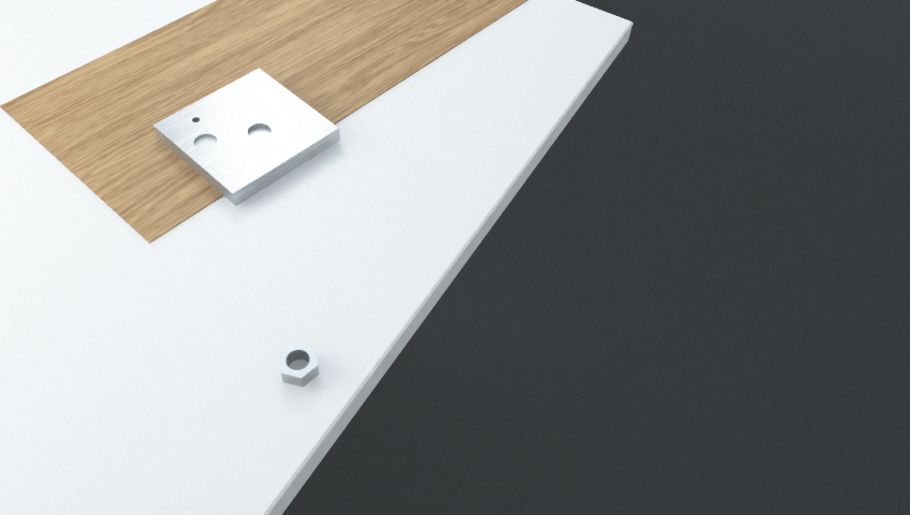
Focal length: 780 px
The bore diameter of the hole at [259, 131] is 2.1 centimetres.
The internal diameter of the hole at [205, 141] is 2.0 centimetres.
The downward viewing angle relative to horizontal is 52°.
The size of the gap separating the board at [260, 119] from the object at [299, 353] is 15.1 centimetres.
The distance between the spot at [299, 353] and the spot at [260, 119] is 23.9 centimetres.
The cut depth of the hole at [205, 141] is 0.4 centimetres.
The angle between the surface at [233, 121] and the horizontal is 0°.
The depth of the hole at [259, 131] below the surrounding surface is 0.5 centimetres.
